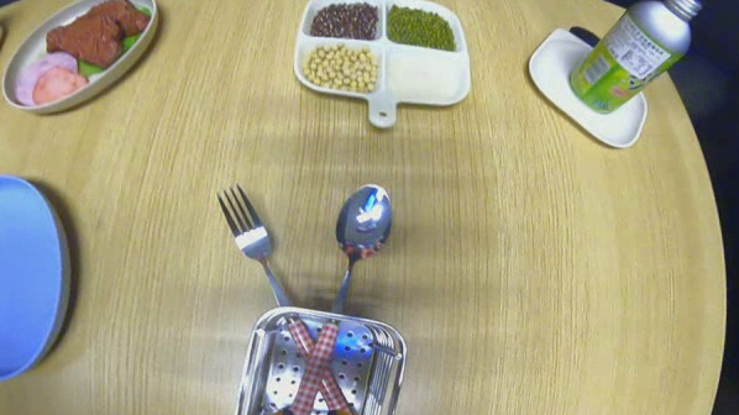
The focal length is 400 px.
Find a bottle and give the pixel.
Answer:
(629,53)

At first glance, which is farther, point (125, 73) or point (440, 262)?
point (125, 73)

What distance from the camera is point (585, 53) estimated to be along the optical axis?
370 millimetres

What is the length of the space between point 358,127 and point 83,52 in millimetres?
305

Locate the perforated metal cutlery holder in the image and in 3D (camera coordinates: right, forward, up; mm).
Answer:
[384,376], at (13, 246, -127)

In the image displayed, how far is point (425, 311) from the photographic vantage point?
27.2 centimetres

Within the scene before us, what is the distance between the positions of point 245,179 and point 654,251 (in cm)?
36.1

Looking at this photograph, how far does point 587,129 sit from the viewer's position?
1.077 ft

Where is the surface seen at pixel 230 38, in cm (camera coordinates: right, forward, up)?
(-13.0, 35.5, 19.8)

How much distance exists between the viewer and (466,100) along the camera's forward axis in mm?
339

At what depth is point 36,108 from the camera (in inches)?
11.25

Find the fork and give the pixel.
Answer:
[247,227]

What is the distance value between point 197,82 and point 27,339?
0.304m

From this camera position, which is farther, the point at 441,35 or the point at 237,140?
the point at 441,35

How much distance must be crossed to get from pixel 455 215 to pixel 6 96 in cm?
46.4

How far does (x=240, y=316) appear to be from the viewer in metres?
0.264

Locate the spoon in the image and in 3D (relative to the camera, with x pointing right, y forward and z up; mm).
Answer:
(365, 221), at (-3, 269, -11)

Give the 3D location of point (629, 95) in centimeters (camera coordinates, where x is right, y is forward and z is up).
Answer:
(23.9, 29.8, 12.3)

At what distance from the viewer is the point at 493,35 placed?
1.226ft

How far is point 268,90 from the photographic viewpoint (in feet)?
1.088
